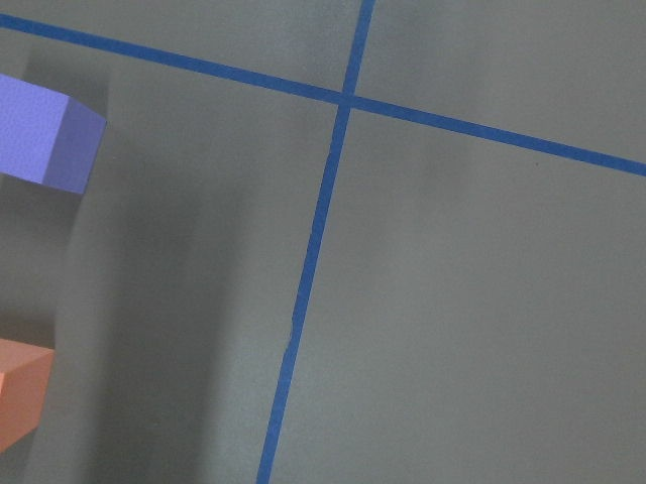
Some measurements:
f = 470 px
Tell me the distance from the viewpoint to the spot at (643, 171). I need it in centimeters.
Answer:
38.8 centimeters
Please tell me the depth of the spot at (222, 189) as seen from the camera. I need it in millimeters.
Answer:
366 millimeters
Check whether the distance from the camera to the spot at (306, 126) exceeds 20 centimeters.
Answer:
yes
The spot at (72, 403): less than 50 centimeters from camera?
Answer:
yes
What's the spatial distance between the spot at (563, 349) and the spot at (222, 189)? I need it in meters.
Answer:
0.307 meters
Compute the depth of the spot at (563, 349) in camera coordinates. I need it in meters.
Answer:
0.383 meters
